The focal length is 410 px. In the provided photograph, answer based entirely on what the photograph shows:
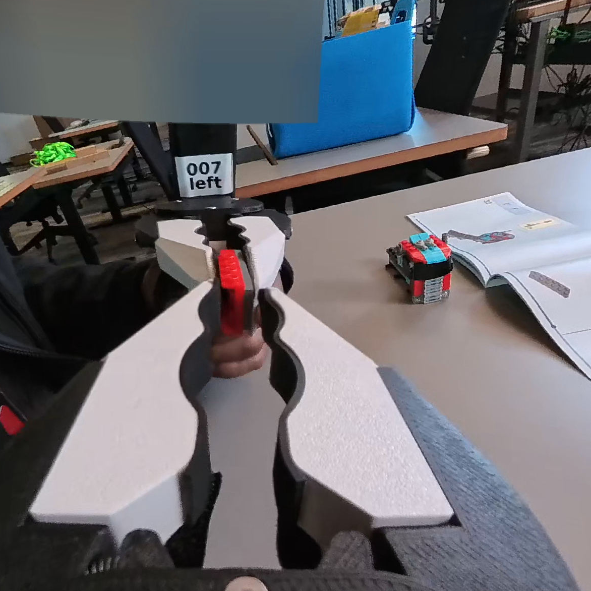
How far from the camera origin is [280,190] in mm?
1094

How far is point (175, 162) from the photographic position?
0.903ft

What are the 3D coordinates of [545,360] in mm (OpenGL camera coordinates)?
(172, -47, -307)

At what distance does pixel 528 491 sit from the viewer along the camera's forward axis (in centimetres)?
22.5

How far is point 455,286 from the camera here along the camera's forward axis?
1.327 ft

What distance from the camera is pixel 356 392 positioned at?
90mm

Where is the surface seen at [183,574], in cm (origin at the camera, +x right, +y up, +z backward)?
(-1.5, -3.6, -4.9)

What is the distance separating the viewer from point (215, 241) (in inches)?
10.20

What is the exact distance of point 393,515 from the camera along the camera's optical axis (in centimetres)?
6.5

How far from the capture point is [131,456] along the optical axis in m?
0.068

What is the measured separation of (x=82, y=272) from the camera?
33.6 centimetres

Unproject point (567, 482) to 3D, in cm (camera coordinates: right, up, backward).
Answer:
(14.0, -10.0, -22.7)
